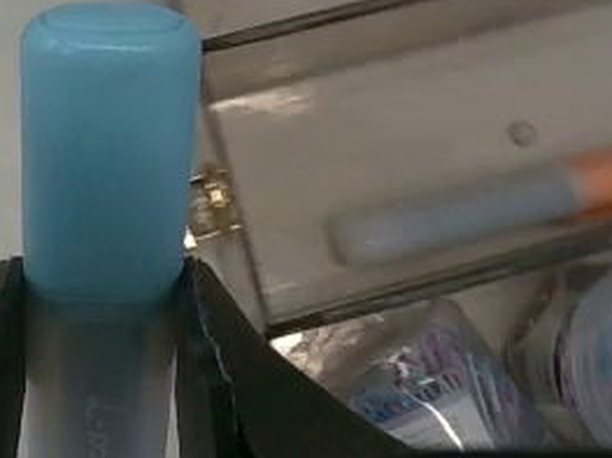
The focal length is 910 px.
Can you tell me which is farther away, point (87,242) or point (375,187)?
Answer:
Point (375,187).
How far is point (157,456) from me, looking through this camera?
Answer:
Approx. 15.3 cm.
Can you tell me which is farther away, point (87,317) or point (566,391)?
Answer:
Point (566,391).
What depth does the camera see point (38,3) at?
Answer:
Approx. 30.1 cm.
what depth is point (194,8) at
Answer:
Approx. 30.9 cm.
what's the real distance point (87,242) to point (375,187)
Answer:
Approx. 19.2 cm.
